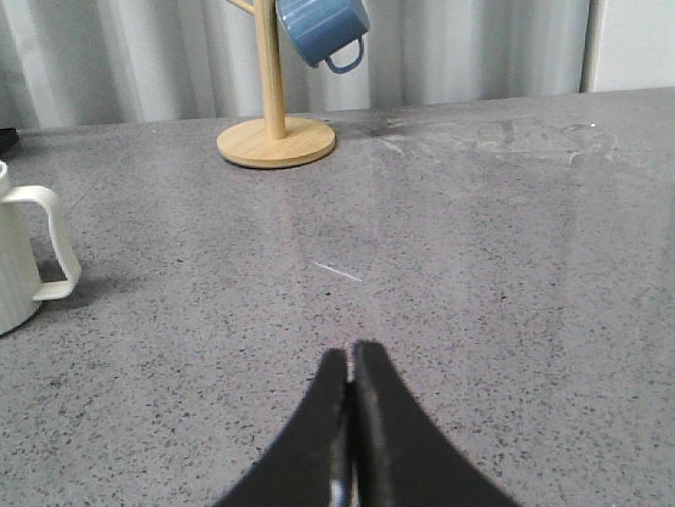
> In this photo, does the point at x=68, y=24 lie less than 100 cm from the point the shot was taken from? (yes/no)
Yes.
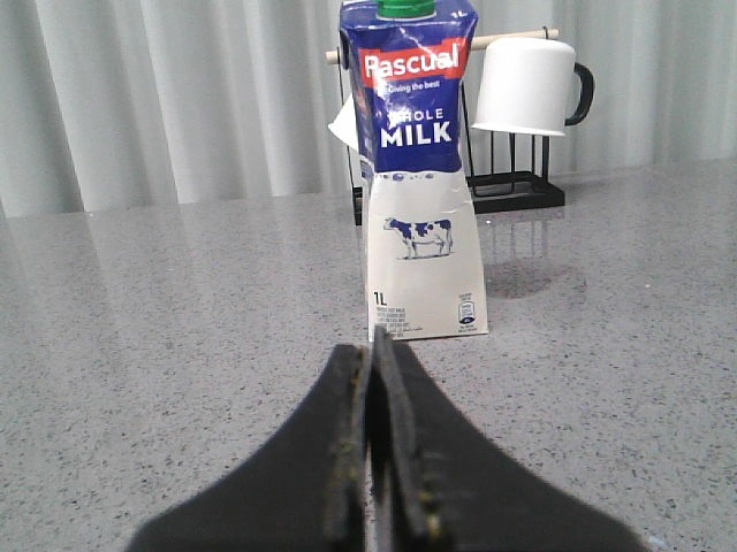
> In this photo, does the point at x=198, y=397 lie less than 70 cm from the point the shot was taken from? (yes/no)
Yes.
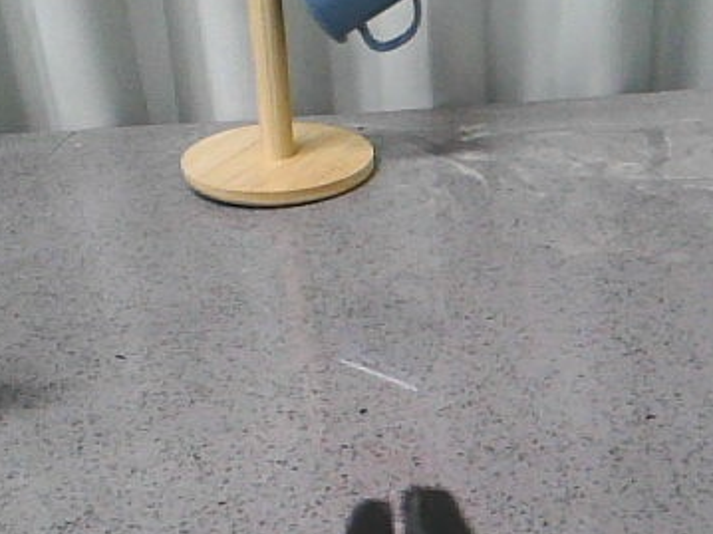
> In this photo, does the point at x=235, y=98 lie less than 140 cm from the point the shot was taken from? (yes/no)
Yes.
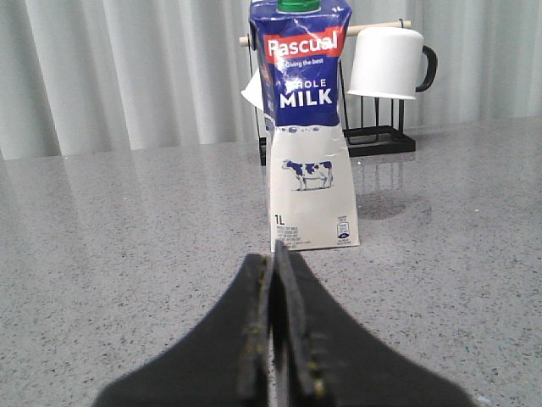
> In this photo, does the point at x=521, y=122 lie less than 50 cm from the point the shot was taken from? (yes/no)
No.
